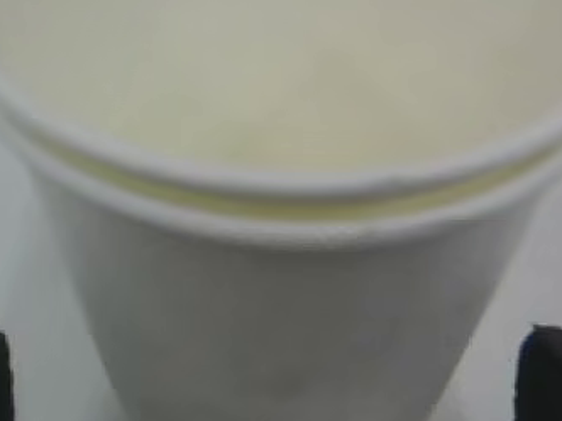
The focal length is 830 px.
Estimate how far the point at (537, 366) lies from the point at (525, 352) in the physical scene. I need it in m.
Around 0.005 meters, point to point.
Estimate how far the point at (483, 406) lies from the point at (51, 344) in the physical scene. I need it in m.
Around 0.078 meters, point to point.
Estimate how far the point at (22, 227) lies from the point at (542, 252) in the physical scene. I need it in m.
Around 0.109 meters, point to point.
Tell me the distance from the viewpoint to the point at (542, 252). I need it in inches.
About 7.0 inches.
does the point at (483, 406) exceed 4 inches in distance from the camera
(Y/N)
Y
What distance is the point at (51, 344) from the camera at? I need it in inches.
The depth is 6.1 inches.
